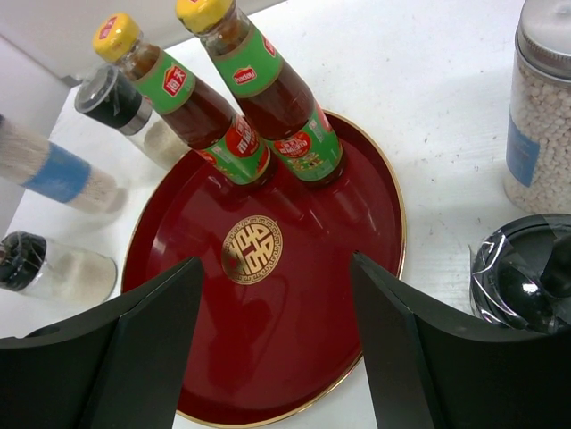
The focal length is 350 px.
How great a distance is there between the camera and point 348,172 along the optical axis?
328mm

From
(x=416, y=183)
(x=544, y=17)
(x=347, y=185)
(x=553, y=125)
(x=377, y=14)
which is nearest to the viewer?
(x=544, y=17)

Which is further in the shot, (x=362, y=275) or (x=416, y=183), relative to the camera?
(x=416, y=183)

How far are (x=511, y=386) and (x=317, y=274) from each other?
0.255 meters

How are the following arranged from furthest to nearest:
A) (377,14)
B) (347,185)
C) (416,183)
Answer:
(377,14) > (347,185) > (416,183)

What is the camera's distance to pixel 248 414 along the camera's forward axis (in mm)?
272

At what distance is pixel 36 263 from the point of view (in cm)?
34.8

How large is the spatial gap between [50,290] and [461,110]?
442mm

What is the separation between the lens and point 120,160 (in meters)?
0.523

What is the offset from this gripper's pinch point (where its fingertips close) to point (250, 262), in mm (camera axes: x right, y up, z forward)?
(-30, -24, 190)

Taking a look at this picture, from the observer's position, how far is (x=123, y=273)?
38.0cm

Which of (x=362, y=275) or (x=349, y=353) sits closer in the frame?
(x=362, y=275)

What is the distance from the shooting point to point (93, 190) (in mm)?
435

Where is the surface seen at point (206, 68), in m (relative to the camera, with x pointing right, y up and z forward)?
(-0.118, 0.219, 0.513)

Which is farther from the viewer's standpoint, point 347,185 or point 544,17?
point 347,185

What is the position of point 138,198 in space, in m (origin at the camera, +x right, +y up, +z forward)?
(-0.197, 0.025, 0.465)

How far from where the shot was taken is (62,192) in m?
0.410

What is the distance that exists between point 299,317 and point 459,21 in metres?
0.321

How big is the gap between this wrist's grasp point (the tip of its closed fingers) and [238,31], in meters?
0.140

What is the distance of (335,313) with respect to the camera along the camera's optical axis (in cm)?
28.0

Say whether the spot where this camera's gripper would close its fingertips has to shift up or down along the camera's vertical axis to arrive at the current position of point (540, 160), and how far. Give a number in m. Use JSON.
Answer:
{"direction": "up", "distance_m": 0.051}

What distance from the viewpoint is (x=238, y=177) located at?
13.66 inches

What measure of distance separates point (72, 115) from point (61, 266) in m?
0.426

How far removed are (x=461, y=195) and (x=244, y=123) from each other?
19.4cm

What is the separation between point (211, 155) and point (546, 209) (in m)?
0.259

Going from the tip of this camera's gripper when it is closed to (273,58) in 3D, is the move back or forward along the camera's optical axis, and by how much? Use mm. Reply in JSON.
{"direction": "forward", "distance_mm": 75}

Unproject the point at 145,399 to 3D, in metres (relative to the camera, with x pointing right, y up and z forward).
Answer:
(-0.037, -0.047, 0.090)
